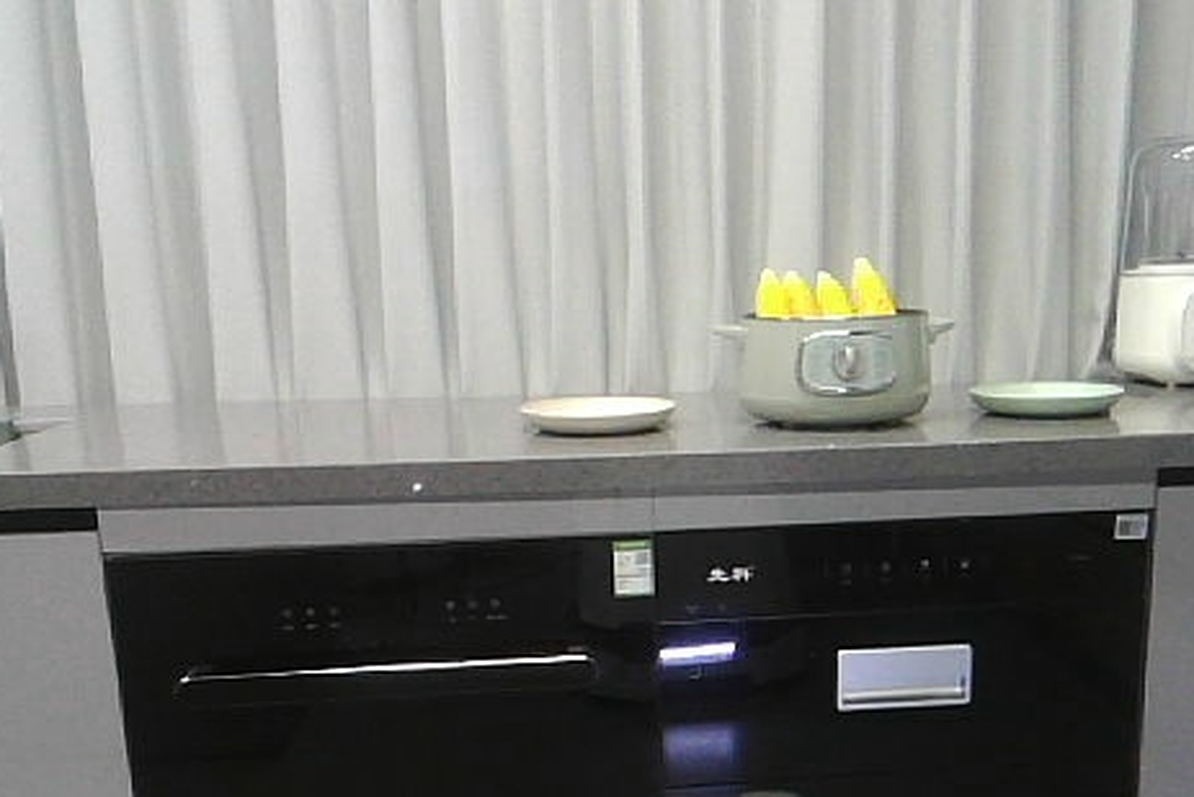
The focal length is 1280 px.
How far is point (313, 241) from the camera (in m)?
1.924
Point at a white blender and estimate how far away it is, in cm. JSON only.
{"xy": [1192, 303], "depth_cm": 186.5}
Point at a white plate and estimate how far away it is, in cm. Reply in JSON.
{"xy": [573, 413], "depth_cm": 154.1}
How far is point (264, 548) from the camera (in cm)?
138.7
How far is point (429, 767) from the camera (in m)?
1.465
